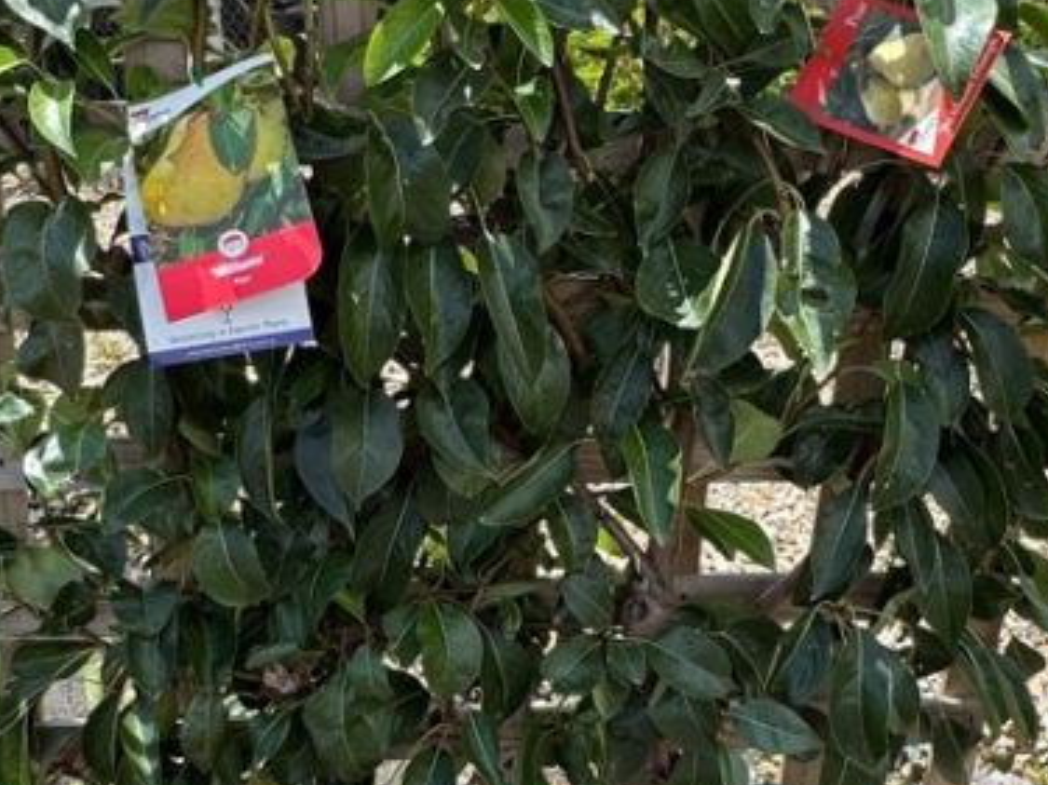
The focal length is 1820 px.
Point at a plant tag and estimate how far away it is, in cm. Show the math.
Location: (219, 219)
Endpoints: (216, 71), (224, 353)
Size in the image = √((224 − 216)² + (353 − 71)²) = 282 px
Real size ≈ 16.4 cm
Distance = focal length × real size ÷ size in the image = 1820 × 16.4 ÷ 282 = 105.8 cm
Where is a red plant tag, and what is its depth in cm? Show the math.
Location: (887, 82)
Endpoints: (820, 48), (965, 118)
Size in the image = √((965 − 820)² + (118 − 48)²) = 161 px
Real size ≈ 9.4 cm
Distance = focal length × real size ÷ size in the image = 1820 × 9.4 ÷ 161 = 106.3 cm
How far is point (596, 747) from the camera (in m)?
1.229
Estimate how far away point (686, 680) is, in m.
1.174
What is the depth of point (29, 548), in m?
1.209
